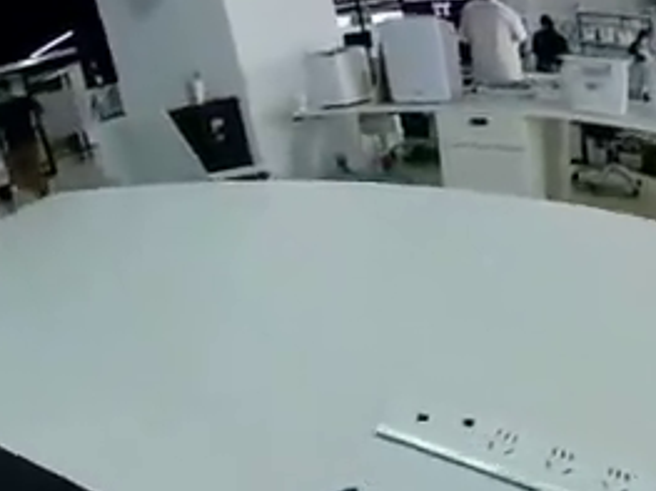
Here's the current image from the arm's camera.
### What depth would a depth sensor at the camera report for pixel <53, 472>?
Its depth is about 0.33 meters.

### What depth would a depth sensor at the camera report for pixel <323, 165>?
Its depth is about 3.07 meters.

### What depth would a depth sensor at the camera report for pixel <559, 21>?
Its depth is about 5.51 meters.

